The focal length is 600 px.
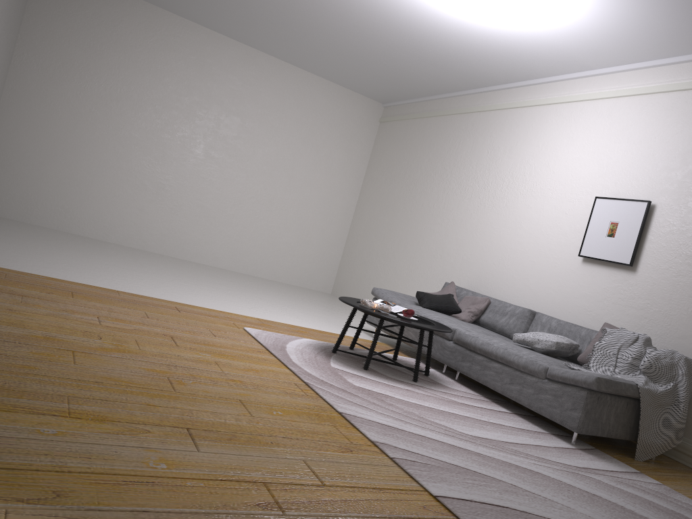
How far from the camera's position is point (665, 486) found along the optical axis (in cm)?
355

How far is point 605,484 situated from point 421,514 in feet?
5.01

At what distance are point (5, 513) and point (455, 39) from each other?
582 centimetres

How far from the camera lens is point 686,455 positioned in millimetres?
4338

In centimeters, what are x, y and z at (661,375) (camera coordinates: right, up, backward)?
(205, -81, -422)

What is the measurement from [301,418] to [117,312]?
5.98 feet

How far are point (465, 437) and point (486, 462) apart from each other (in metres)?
0.36

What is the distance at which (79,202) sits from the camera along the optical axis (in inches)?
311

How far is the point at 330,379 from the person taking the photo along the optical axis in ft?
12.5

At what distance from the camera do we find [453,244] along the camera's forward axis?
7333mm

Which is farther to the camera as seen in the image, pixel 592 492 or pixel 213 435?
pixel 592 492

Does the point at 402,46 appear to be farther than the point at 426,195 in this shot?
No

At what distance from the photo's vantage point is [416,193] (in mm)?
8315

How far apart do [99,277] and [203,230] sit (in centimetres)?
353

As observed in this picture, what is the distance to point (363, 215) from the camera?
951 centimetres

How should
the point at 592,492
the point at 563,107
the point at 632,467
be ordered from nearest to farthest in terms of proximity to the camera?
the point at 592,492
the point at 632,467
the point at 563,107

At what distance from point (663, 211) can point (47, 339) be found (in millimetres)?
4587

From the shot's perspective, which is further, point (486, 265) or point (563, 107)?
point (486, 265)

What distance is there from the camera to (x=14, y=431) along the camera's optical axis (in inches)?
75.8

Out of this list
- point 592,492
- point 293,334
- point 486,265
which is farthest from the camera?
point 486,265

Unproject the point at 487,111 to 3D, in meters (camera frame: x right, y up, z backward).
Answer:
(1.45, 1.83, -7.37)

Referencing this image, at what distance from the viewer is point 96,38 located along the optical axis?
25.3ft

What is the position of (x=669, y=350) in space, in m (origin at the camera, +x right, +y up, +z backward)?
(2.16, -0.65, -4.32)
